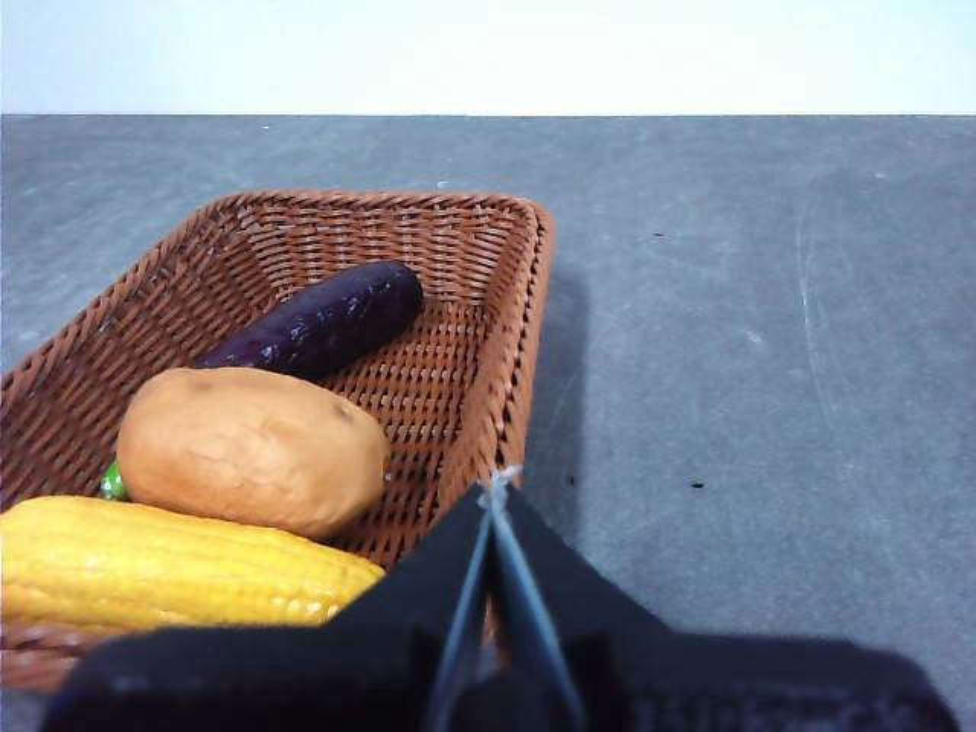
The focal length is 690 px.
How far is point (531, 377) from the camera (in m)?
0.25
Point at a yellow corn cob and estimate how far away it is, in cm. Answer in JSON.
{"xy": [89, 563], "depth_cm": 19.5}
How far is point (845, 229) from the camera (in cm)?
47.2
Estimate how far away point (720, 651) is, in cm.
5.6
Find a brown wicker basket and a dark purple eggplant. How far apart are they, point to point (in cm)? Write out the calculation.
Brown wicker basket: at (449, 389), depth ≈ 32.7 cm
Dark purple eggplant: at (351, 313), depth ≈ 32.0 cm
Offset across the image ≈ 5.7 cm
Depth offset = 32.7 − 32.0 = 0.7 cm
Total distance = √(offset across the image² + depth offset²) = √(5.7² + 0.7²) = 5.7 cm
